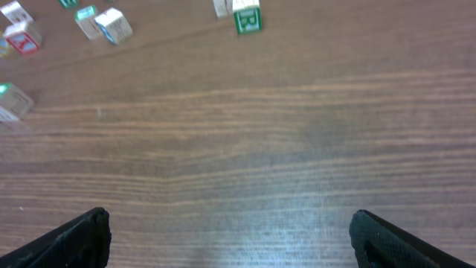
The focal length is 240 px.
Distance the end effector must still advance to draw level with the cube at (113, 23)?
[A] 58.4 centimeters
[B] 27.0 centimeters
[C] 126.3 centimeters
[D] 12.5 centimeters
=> [B] 27.0 centimeters
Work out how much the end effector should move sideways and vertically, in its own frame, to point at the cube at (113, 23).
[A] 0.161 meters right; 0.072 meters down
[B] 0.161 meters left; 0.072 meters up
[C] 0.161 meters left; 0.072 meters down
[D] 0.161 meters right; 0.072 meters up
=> [B] 0.161 meters left; 0.072 meters up
